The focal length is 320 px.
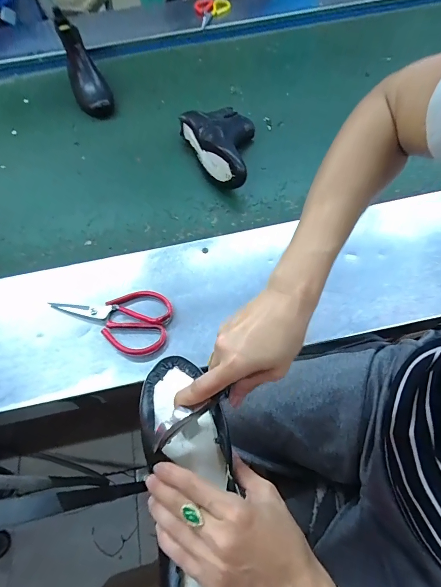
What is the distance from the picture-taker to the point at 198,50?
2.912 ft

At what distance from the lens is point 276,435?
43.4cm

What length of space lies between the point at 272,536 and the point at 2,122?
1039mm

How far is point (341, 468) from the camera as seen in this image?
0.435m

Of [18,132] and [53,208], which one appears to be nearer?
[53,208]

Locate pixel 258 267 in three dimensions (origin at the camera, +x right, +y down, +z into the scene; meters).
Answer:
(0.066, -0.045, 0.542)

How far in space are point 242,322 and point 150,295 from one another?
0.273 meters

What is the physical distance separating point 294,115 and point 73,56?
78.6cm

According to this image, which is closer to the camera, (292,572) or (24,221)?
(292,572)

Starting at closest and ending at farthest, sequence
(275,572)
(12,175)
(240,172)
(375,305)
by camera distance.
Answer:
(275,572) → (375,305) → (240,172) → (12,175)

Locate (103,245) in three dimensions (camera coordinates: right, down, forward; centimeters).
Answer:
(-22.5, -9.4, 61.4)

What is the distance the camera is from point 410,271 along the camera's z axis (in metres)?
0.517

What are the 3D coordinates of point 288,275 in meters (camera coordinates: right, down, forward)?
(0.061, -0.016, 0.286)

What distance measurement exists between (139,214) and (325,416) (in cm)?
50.3

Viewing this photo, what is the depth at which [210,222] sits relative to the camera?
62.3 cm

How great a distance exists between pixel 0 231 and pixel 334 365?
0.686 m

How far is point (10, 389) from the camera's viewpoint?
1.519 ft

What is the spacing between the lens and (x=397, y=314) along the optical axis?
0.483m

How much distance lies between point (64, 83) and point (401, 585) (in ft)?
3.968

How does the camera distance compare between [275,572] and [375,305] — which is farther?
[375,305]

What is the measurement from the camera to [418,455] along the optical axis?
35.1 cm

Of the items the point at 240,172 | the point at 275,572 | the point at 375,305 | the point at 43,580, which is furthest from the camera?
the point at 43,580

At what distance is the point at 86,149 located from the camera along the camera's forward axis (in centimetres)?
74.3
